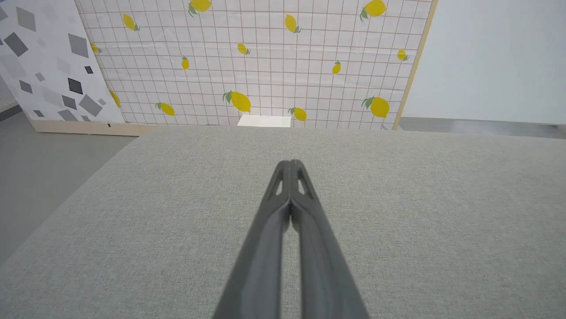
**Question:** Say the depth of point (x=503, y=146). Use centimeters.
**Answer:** 39.3

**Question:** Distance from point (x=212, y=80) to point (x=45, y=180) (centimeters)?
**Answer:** 83.4

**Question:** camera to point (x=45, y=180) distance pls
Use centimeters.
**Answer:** 87.4

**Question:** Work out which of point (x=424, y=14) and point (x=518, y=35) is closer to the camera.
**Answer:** point (x=424, y=14)

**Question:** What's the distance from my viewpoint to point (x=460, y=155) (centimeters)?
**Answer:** 36.0

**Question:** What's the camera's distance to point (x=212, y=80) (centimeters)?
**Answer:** 89.5

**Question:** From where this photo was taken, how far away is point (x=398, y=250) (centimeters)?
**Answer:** 21.9

